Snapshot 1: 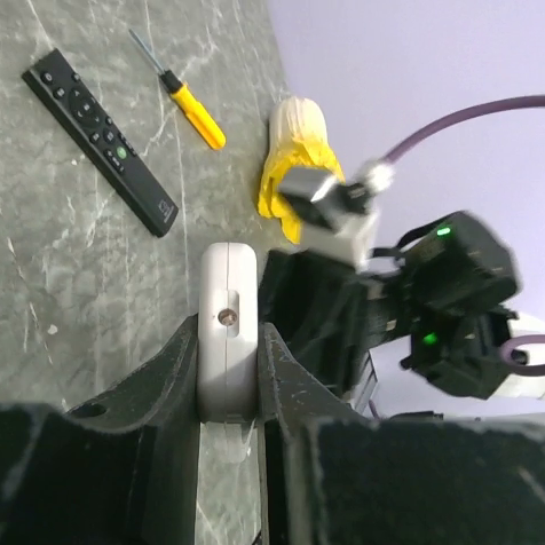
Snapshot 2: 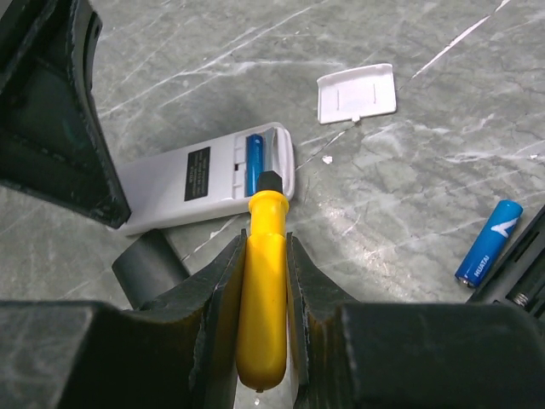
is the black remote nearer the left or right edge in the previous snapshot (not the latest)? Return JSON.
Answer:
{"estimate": "left"}
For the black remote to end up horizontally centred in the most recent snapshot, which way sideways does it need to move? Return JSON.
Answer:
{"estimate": "left"}
